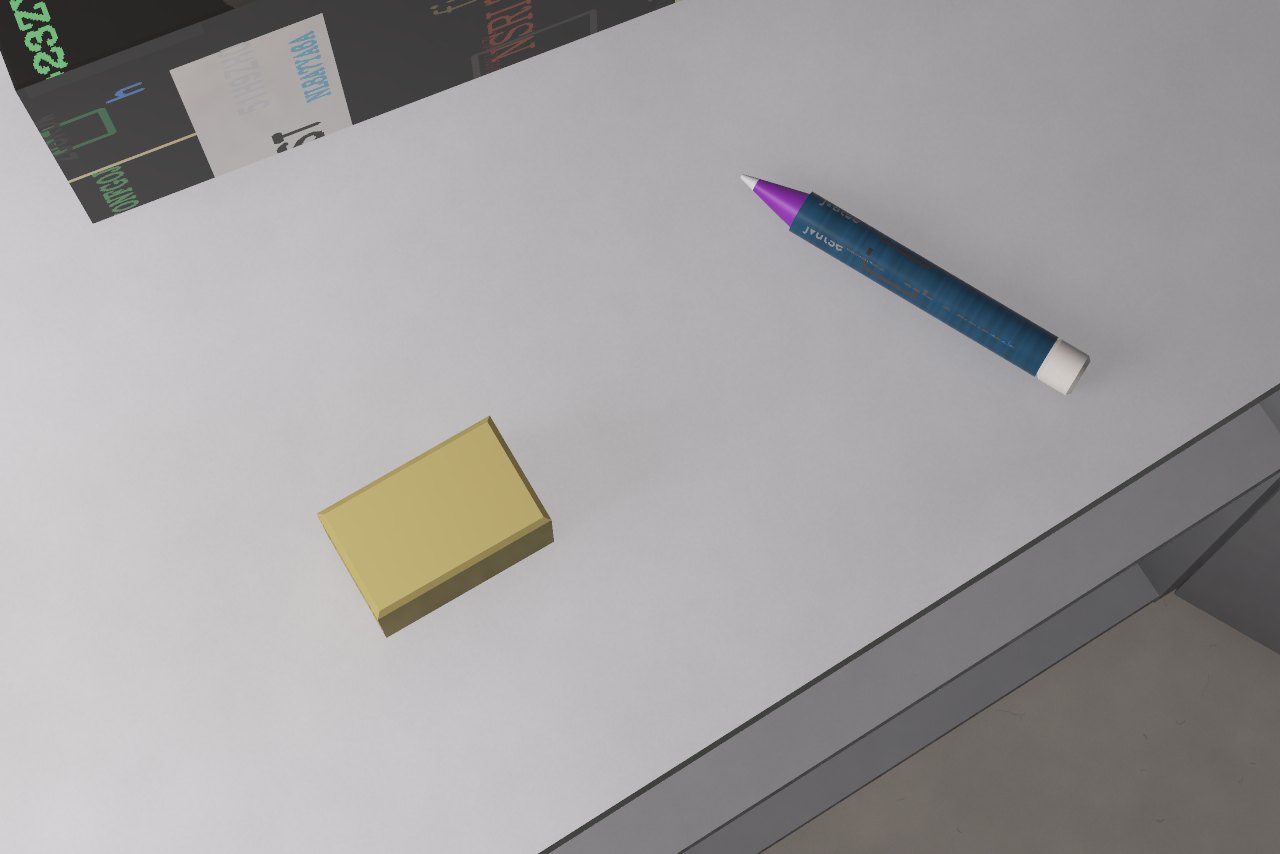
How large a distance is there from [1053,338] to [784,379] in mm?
63

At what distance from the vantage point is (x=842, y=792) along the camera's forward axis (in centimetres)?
126.6

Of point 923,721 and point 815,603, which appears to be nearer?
point 815,603

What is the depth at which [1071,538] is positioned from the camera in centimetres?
101.6

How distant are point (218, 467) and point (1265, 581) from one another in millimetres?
568

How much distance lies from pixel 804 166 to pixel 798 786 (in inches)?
21.46

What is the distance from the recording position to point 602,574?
0.740 metres

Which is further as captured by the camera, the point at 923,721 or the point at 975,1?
the point at 923,721

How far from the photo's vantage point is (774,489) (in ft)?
2.444

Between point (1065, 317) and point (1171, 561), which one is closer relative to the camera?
point (1065, 317)

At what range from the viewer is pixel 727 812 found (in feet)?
3.269

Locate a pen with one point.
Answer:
[925,285]

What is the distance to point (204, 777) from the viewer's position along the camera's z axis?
0.730 metres

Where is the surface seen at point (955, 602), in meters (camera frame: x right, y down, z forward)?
(0.100, 0.056, 1.011)

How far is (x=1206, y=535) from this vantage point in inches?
46.07

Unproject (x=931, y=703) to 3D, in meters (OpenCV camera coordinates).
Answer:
(0.116, 0.110, 1.274)

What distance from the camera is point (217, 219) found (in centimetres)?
75.8

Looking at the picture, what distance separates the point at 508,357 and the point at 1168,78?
0.172 meters
